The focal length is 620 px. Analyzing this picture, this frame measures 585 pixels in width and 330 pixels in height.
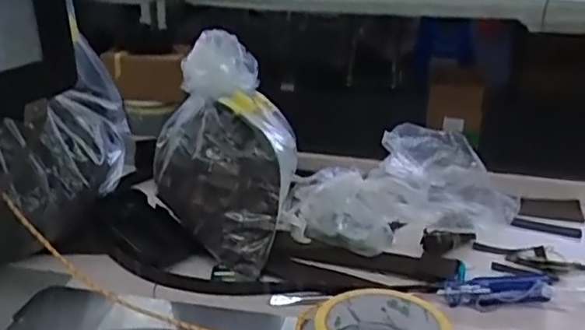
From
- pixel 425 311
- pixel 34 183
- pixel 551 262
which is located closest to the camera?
pixel 425 311

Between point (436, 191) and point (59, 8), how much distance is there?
37.2 centimetres

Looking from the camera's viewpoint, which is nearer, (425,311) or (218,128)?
(425,311)

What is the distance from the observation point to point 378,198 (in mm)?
587

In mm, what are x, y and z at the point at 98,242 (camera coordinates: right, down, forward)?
(-180, 72, 578)

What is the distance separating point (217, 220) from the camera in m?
0.541

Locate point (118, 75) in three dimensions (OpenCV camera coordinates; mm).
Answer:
(-765, -392, 2740)

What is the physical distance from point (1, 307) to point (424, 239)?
0.369m

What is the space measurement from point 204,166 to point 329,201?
13.5 cm

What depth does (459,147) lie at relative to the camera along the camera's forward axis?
0.613m

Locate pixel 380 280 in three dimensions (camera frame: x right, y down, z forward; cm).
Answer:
(7.5, 10.0, 53.7)

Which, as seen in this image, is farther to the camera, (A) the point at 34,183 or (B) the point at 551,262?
(B) the point at 551,262

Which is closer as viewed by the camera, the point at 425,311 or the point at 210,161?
the point at 425,311

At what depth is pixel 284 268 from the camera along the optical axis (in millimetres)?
547

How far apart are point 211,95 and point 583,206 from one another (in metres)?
0.423

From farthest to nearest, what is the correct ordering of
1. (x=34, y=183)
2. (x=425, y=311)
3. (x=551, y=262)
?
(x=551, y=262) > (x=34, y=183) > (x=425, y=311)

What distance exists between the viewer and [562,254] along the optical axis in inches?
22.82

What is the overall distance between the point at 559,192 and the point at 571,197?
15 millimetres

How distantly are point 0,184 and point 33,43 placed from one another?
12.8 centimetres

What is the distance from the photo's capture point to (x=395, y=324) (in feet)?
1.564

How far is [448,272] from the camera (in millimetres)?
548

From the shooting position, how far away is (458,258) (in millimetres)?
580

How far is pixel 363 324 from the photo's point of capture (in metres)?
0.475
